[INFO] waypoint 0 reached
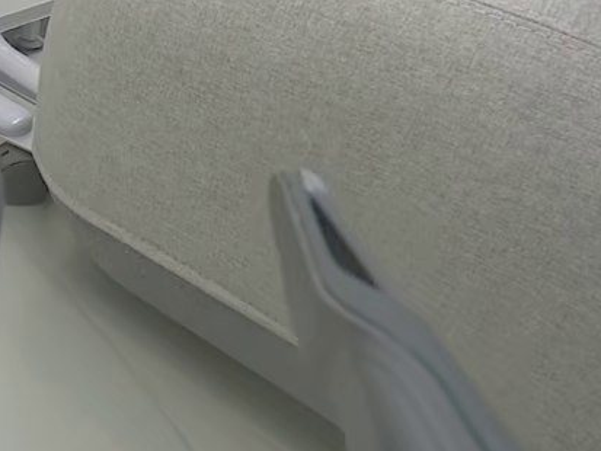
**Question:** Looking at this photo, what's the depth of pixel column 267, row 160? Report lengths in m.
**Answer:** ~0.386 m

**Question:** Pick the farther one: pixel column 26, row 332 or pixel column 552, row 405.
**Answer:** pixel column 26, row 332

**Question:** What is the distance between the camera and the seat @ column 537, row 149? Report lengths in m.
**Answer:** ~0.333 m

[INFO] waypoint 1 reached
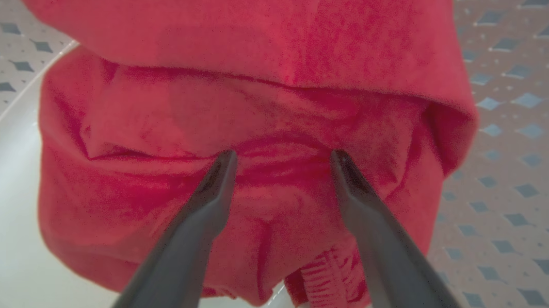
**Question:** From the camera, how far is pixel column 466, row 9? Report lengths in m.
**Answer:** ~0.079 m

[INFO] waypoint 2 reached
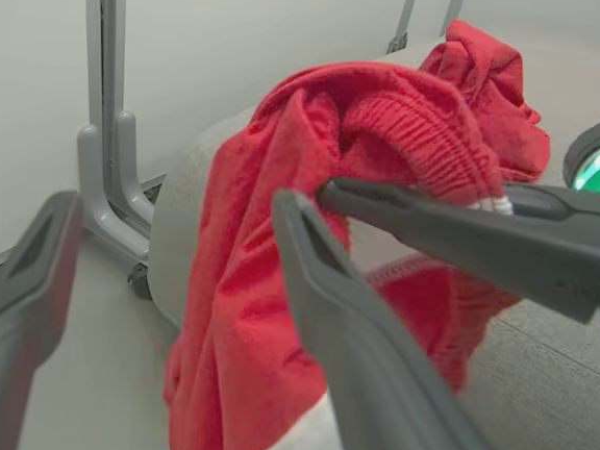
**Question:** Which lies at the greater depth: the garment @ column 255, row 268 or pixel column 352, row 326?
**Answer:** the garment @ column 255, row 268

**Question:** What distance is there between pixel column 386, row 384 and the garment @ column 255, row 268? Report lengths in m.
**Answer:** ~0.100 m

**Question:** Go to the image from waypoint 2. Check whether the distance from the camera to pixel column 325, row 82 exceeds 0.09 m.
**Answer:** yes

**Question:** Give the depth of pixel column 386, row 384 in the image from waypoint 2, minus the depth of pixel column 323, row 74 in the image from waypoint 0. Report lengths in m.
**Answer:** -0.286 m

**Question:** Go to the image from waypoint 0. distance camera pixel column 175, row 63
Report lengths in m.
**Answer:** ~0.382 m

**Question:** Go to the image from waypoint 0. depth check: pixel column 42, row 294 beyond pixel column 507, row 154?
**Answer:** yes

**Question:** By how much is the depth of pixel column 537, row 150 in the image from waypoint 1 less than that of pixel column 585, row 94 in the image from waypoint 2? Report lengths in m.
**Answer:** 0.671 m

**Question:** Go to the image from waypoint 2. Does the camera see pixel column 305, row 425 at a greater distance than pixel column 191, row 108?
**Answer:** no

